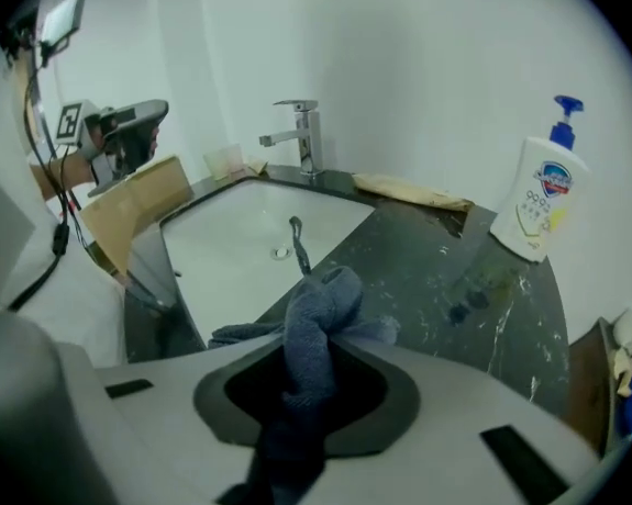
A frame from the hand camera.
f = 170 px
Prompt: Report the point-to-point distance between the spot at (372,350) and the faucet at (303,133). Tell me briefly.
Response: Somewhere around 400 mm.

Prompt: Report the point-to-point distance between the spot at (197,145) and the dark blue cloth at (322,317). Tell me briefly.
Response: Somewhere around 844 mm.

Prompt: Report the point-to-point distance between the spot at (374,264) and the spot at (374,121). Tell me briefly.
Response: Somewhere around 331 mm.

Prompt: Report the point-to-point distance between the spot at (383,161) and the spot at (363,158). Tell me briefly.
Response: Somewhere around 50 mm.

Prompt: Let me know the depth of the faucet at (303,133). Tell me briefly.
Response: Maybe 319 mm.

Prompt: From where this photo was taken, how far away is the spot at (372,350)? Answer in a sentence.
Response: The spot at (372,350) sits about 75 mm away.

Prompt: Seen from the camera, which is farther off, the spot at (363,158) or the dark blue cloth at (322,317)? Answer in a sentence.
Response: The spot at (363,158) is the more distant one.

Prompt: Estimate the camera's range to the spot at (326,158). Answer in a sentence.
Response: It's about 427 mm away.

